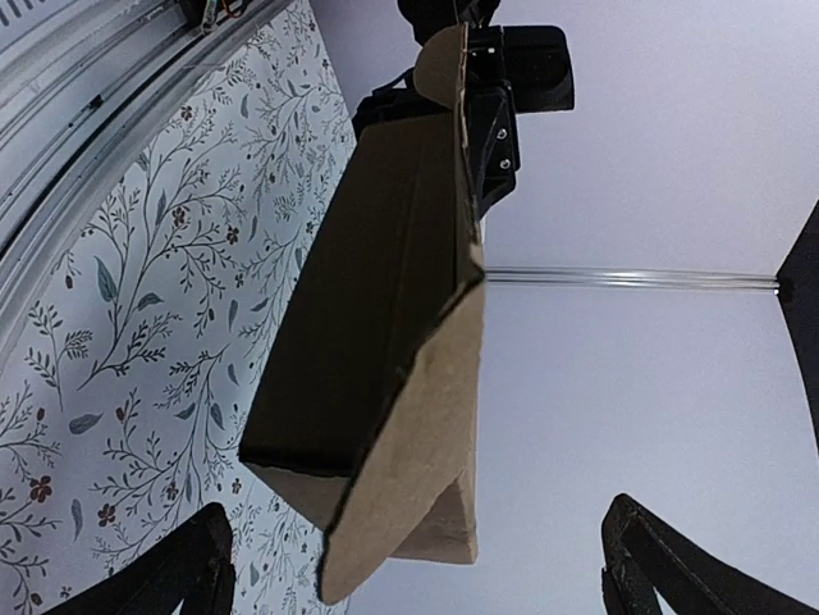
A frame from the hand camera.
The off-center distance of the white floral-printed table cover at pixel (129, 378) from the gripper centerline is 21.2 cm to the left.
The TCP, moving up or down in the tool frame to center on the cardboard at pixel (390, 317), needs to go 3.5 cm up.
The fingertips would draw even with the cardboard at pixel (390, 317) after a forward move of 4.2 cm.
In the left-right direction, the cardboard at pixel (390, 317) is displaced from the claw by 0.6 cm to the left.
The fingertips would draw even with the white floral-printed table cover at pixel (129, 378) after a forward move of 16.8 cm.
